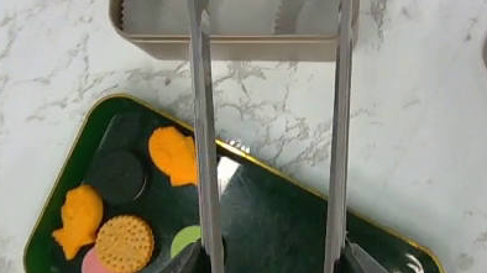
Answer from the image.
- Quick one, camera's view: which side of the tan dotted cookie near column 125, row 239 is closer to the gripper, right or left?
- Right
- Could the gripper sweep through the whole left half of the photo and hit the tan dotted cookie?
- Yes
